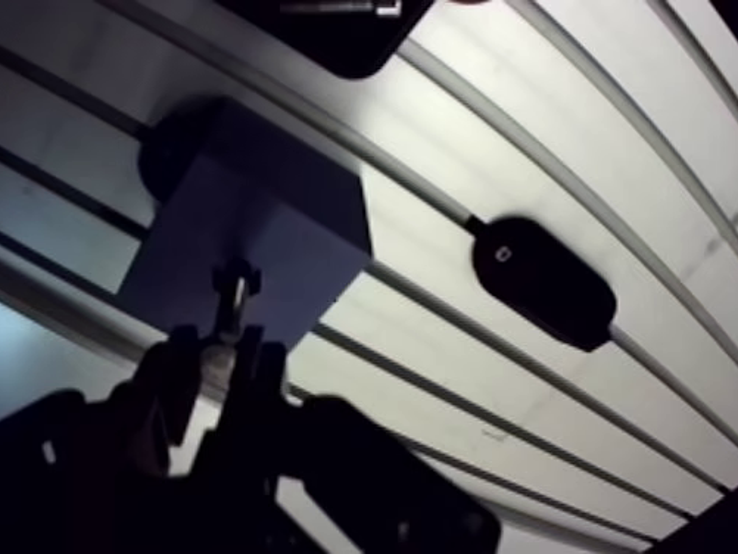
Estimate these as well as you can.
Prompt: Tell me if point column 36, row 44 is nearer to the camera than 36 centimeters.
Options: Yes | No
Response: Yes

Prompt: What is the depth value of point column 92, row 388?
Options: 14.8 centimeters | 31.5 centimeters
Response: 31.5 centimeters

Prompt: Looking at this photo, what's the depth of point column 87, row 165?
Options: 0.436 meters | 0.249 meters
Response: 0.249 meters

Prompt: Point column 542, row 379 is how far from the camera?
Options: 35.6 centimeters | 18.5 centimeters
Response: 35.6 centimeters

